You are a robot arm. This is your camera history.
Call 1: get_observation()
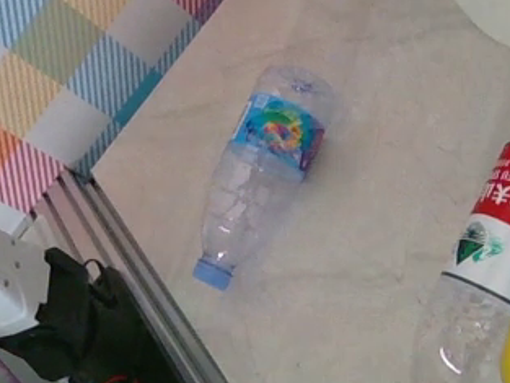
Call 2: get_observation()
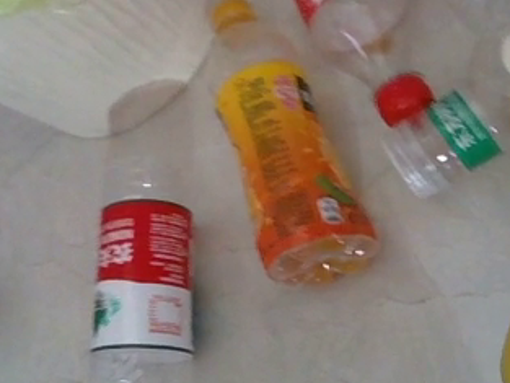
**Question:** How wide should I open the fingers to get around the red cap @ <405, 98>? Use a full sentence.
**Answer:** For the red cap @ <405, 98>, the width is 2.9 cm.

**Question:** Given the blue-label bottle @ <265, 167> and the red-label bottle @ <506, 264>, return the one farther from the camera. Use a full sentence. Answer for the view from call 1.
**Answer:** Out of the blue-label bottle @ <265, 167> and the red-label bottle @ <506, 264>, the one further from the camera is the blue-label bottle.

